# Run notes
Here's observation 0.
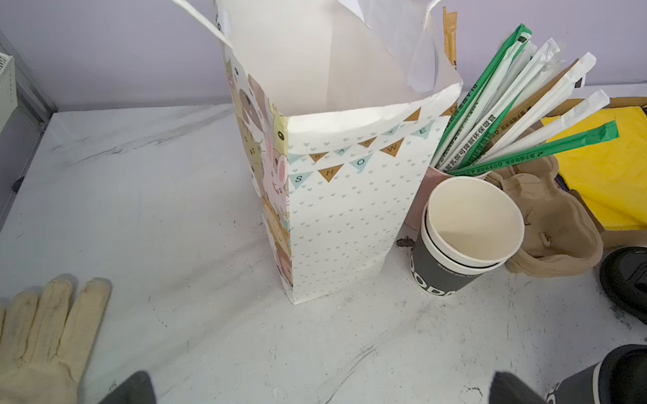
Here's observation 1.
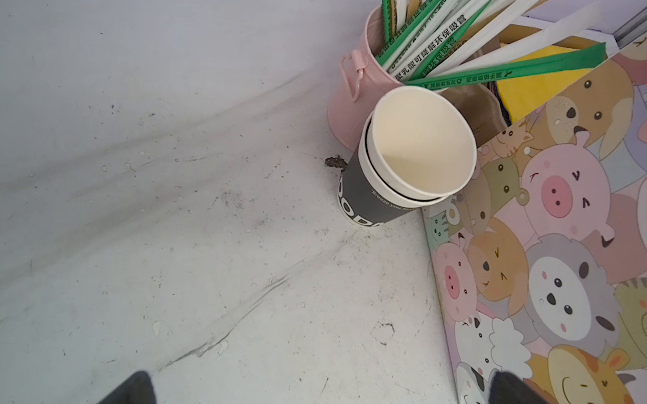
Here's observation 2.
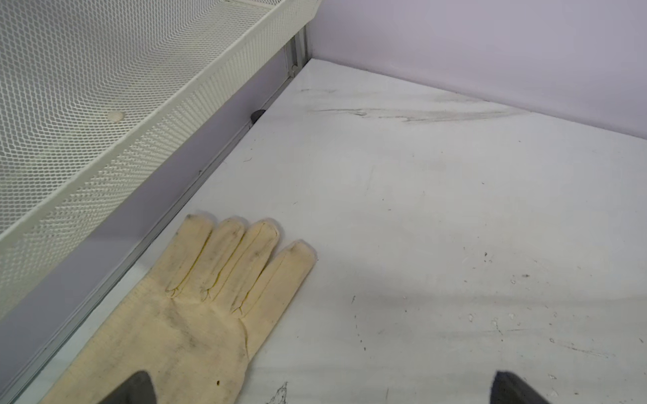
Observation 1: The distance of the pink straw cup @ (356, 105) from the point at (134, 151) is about 21.6 centimetres.
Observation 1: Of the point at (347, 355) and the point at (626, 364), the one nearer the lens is the point at (626, 364).
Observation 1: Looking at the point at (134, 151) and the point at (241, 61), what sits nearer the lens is the point at (134, 151).
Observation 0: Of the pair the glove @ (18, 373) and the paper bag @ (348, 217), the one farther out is the glove.
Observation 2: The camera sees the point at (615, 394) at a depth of 23.9 centimetres.
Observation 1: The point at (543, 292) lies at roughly 21.7 centimetres from the camera.
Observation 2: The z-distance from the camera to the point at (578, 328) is 26.6 centimetres.
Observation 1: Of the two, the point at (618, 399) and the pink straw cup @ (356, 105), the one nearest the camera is the point at (618, 399).
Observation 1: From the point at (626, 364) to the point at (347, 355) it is 20.1 centimetres.
